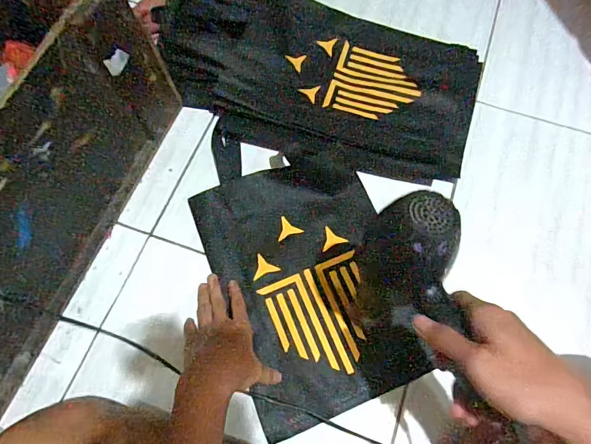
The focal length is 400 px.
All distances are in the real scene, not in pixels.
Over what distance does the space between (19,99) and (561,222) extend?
720mm

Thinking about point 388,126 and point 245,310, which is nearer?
point 245,310

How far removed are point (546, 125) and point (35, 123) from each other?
2.439ft

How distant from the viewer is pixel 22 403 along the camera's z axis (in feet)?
1.70

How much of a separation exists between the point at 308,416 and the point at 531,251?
0.39 meters

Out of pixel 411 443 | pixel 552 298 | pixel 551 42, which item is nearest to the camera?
pixel 411 443

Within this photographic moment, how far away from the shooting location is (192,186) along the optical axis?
620 millimetres

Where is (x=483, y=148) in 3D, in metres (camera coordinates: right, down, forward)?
(0.305, -0.119, 0.633)

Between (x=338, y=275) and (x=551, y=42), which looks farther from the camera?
(x=551, y=42)

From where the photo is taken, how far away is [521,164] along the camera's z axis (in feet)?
2.06

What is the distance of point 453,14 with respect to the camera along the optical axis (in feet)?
2.55

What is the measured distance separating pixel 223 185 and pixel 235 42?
25.0cm

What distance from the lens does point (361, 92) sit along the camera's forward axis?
0.66 metres

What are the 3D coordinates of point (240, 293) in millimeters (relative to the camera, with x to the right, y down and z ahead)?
(-74, 98, 550)

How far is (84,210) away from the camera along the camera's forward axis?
55.3 centimetres

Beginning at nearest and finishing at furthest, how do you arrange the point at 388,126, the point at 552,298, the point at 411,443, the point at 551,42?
the point at 411,443 → the point at 552,298 → the point at 388,126 → the point at 551,42

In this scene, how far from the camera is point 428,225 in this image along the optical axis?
0.33 m

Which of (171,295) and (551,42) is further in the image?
(551,42)

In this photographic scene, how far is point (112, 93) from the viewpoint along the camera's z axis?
1.733ft

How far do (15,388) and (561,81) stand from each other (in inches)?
37.89

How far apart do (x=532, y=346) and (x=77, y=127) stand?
537 millimetres

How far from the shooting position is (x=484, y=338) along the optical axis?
298mm

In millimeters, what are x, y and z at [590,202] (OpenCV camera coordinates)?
(460, -30, 603)
